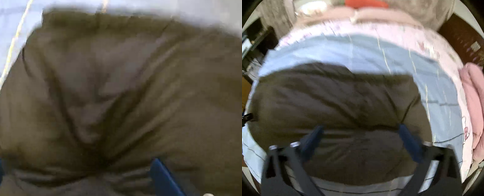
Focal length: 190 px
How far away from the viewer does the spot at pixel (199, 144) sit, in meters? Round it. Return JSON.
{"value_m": 0.14}
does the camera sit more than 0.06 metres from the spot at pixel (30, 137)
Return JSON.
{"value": true}
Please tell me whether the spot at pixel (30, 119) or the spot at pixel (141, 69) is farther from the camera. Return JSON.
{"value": "spot at pixel (141, 69)"}
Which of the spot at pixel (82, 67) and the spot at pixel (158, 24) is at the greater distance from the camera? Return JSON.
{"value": "spot at pixel (158, 24)"}
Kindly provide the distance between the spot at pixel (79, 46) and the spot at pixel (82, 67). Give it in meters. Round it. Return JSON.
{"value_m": 0.02}
